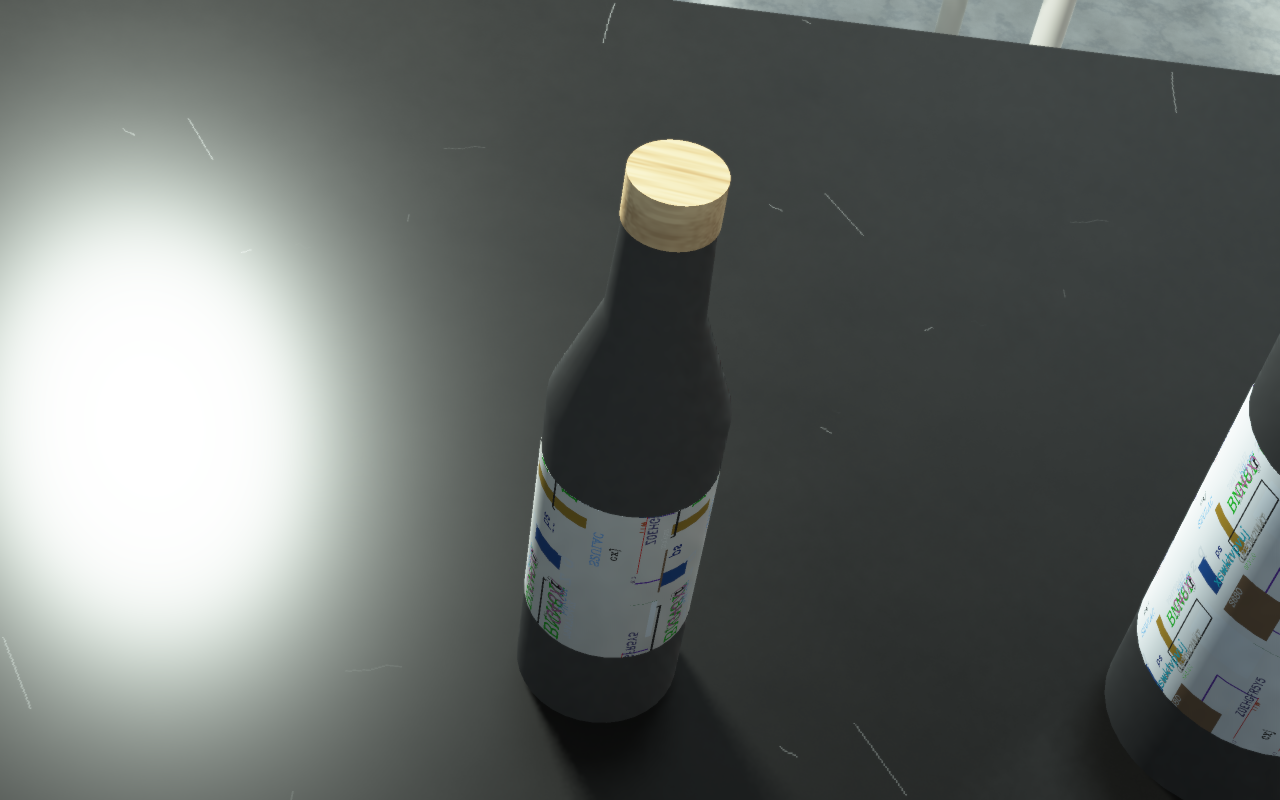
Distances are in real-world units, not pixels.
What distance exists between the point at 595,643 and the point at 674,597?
0.106 feet

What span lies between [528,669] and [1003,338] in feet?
0.977

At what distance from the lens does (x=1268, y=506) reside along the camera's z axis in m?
0.571

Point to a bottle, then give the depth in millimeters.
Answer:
(630, 453), 554 millimeters

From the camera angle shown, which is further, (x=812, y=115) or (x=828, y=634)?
(x=812, y=115)

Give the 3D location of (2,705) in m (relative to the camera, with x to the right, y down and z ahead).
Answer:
(-0.223, 0.107, 0.630)

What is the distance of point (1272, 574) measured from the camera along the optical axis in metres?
0.580

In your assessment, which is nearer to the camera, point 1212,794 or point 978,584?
point 1212,794

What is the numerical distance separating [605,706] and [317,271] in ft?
0.869

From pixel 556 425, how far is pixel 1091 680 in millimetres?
259

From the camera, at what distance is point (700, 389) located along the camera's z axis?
55.2 cm

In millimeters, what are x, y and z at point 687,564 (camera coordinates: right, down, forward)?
(16, 55, 606)

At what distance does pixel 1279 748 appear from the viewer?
2.056 feet

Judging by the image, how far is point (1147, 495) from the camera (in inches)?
30.22

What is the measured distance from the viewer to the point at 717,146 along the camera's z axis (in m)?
0.903

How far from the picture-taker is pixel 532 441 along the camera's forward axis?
0.747 metres

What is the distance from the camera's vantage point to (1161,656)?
64.0cm
